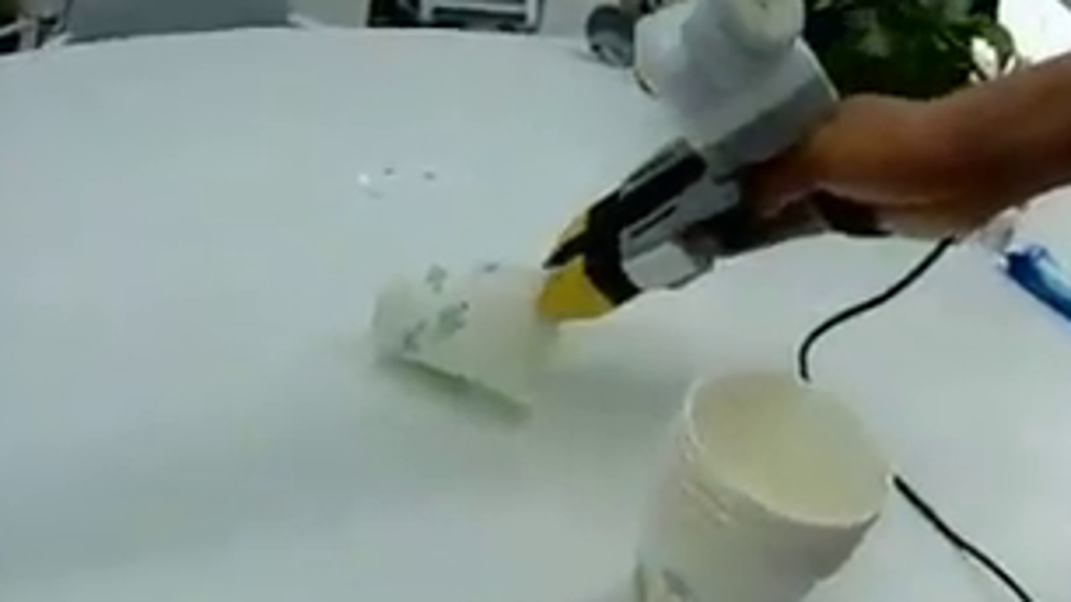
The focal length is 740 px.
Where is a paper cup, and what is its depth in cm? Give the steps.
Location: (467, 323)
Edges: (386, 287), (547, 345)
Size in the image = sqrt((547 - 386)^2 + (345 - 287)^2) = 171 px
True size: about 8.8 cm
Depth = focal length * true size / size in the image = 740 * 8.8 / 171 = 38.1 cm
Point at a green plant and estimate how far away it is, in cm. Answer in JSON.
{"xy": [887, 40], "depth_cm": 72.4}
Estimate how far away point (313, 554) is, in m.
0.283
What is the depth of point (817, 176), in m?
0.294
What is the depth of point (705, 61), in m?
0.269
